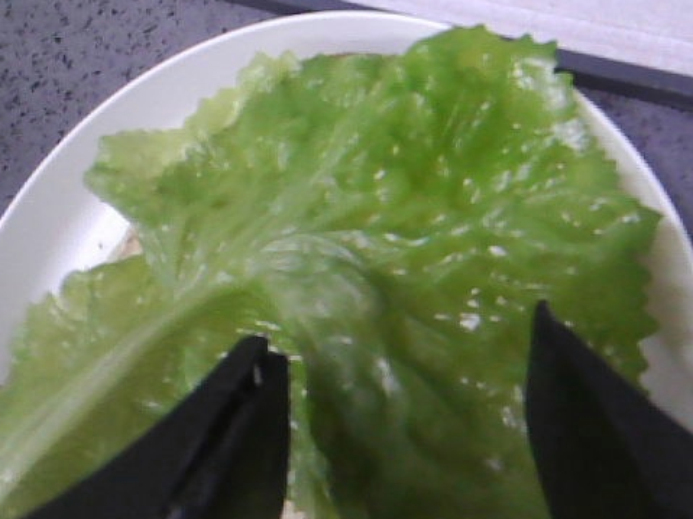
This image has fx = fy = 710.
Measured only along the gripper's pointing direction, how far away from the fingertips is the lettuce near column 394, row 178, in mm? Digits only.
46
